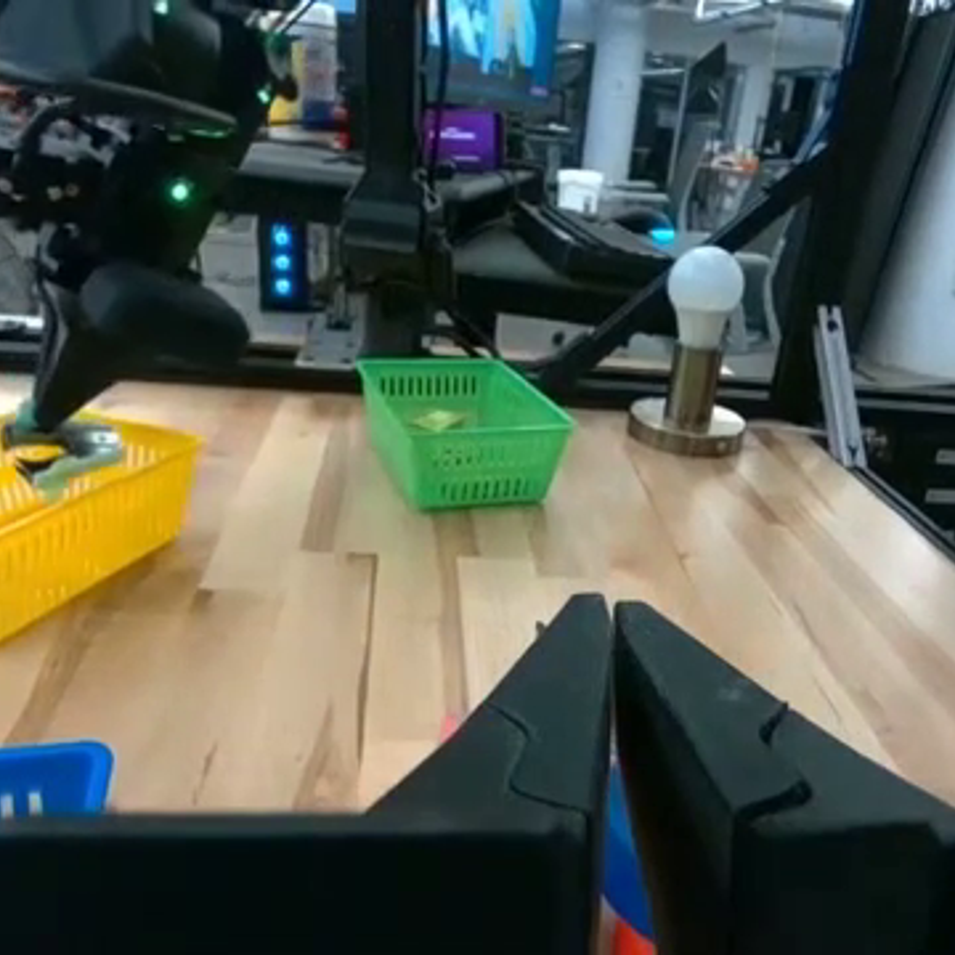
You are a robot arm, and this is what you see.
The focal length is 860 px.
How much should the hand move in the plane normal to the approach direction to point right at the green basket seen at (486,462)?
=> Left by 41 millimetres, then down by 118 millimetres
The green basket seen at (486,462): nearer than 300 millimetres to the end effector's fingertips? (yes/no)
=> No
